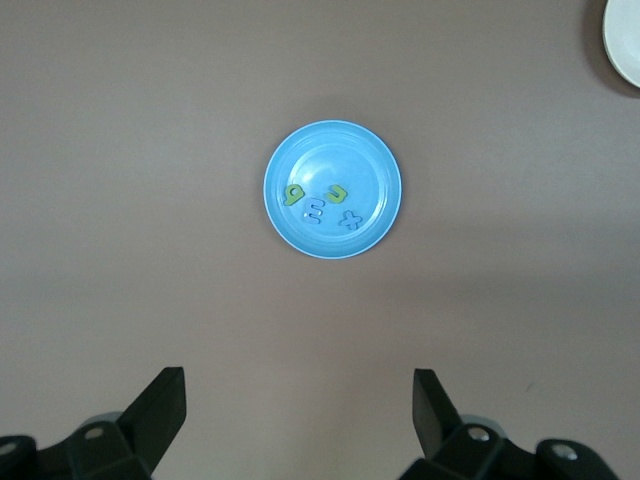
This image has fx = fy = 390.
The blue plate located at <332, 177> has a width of 19.9 cm.
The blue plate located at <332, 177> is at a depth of 57.6 cm.
